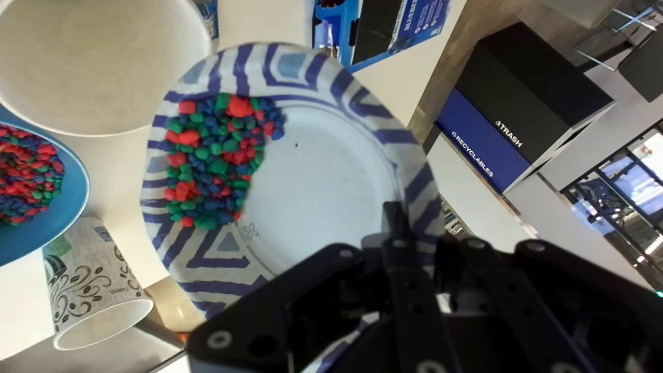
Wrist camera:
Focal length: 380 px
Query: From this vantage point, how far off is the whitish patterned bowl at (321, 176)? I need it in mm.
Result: 201
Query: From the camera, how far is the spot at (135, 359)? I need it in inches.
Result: 66.7
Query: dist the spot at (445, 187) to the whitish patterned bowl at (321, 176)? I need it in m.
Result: 3.156
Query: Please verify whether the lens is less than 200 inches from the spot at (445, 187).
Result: Yes
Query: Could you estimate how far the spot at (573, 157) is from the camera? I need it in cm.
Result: 392.3
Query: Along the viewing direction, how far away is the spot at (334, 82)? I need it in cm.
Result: 14.7
